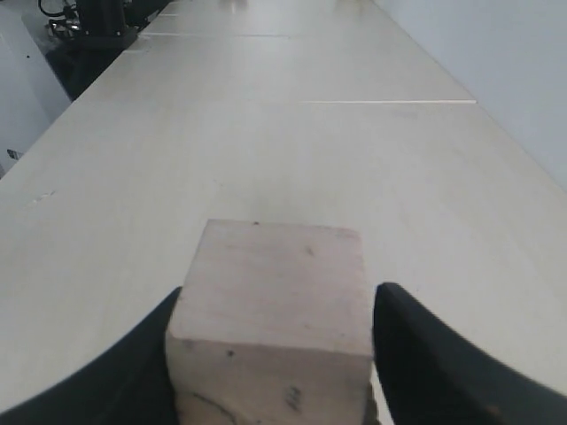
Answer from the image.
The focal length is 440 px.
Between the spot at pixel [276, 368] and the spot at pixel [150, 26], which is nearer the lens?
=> The spot at pixel [276, 368].
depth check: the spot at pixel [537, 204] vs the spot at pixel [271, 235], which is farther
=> The spot at pixel [537, 204].
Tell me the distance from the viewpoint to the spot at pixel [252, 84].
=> 0.812 m.
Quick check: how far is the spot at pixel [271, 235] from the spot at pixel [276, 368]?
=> 0.034 m.
